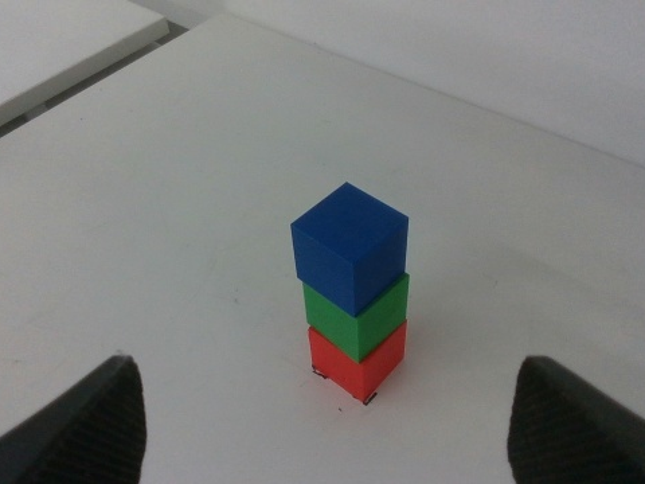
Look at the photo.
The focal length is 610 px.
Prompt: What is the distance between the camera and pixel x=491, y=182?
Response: I'd estimate 0.594 metres.

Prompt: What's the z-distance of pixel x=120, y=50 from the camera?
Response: 0.810 metres, roughly.

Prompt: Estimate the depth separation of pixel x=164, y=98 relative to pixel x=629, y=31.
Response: I'd say 0.185 metres.

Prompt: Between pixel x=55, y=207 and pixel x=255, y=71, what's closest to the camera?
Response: I'd say pixel x=55, y=207.

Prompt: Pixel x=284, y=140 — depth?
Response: About 0.647 metres from the camera.

